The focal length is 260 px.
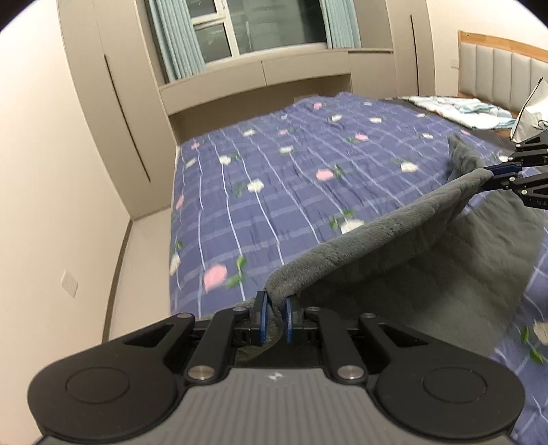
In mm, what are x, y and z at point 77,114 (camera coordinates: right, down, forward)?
(-1261, -772, 1073)

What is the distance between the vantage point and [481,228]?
342 millimetres

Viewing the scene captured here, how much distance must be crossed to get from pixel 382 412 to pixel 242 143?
947 mm

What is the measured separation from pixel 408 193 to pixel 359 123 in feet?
1.643

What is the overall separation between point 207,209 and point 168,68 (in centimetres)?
172.4

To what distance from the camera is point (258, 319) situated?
0.337ft

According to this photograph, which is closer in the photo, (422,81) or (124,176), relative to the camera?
(124,176)

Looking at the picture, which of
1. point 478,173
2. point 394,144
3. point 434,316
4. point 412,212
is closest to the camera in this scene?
point 412,212

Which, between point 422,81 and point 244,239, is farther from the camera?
point 422,81

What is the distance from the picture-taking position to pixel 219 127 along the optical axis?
1.747 metres

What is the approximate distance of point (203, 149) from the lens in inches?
36.83

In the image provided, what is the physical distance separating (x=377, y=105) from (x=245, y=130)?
2.036 feet

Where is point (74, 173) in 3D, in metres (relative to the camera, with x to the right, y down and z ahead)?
(-1.112, -0.347, 1.020)

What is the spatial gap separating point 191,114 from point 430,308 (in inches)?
73.09

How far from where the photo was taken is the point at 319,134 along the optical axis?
0.837 m

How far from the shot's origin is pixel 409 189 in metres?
0.490

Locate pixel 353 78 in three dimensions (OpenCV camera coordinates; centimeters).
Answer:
(57.7, -120.9, 160.2)

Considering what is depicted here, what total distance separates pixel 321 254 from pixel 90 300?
4.023 feet

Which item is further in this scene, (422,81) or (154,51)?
(422,81)

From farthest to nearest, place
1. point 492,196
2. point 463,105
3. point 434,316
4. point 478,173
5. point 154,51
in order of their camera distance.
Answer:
point 154,51, point 463,105, point 492,196, point 434,316, point 478,173

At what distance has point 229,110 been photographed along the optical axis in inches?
65.97

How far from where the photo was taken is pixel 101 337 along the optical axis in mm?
900

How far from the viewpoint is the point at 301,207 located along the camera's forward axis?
19.62 inches
